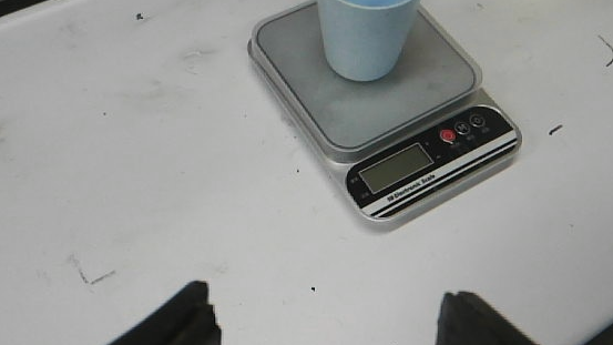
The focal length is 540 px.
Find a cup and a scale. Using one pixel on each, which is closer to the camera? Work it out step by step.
Cup: pixel (356, 17), depth: about 34.7 cm
Scale: pixel (404, 141), depth: about 41.0 cm
Depths: 34.7 < 41.0
Closer: cup
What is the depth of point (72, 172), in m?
0.41
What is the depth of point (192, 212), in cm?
39.9
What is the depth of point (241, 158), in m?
0.42
